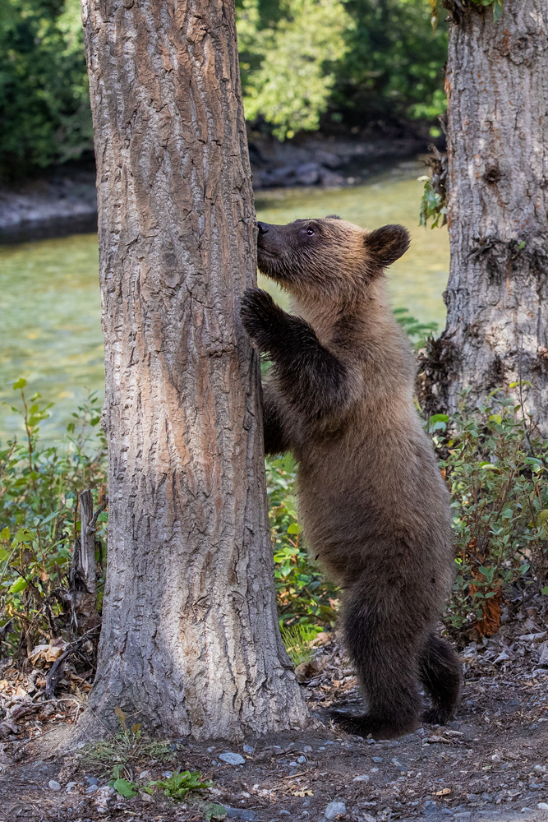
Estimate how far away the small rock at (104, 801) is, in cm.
559.8
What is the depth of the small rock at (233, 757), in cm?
610.9
